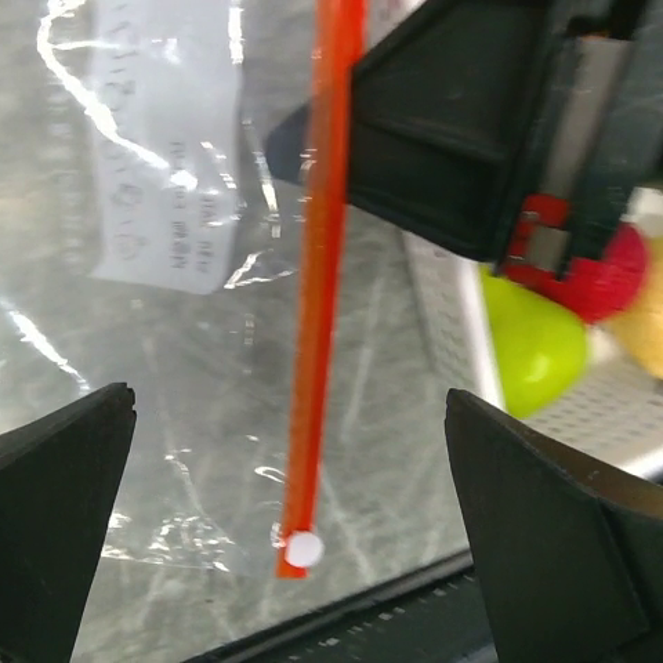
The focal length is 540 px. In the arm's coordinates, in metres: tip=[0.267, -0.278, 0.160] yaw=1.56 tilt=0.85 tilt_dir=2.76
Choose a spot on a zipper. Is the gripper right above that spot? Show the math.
Zipper: pixel (323, 249)
Spot straight below the gripper: (195, 339)
Gap right in the picture ≈ 0.013 m
Gap up in the picture ≈ 0.041 m
Picture right, in the arm's axes = (cos(yaw), sin(yaw)) = (cos(1.56), sin(1.56)) = (0.011, 1.000)
Picture up, in the arm's axes = (-sin(yaw), cos(yaw)) = (-1.000, 0.011)
Move = gap right × picture right + gap up × picture up = 0.013 × (0.011, 1.000) + 0.041 × (-1.000, 0.011) = (-0.041, 0.013) m
Goal = tip + move = (0.267, -0.278) + (-0.041, 0.013) = (0.226, -0.265) m
Length of the move = √((-0.041)² + 0.013²) = 0.043 m
Lined up (within 0.02 m)? 0.043 ≥ 0.02, so no
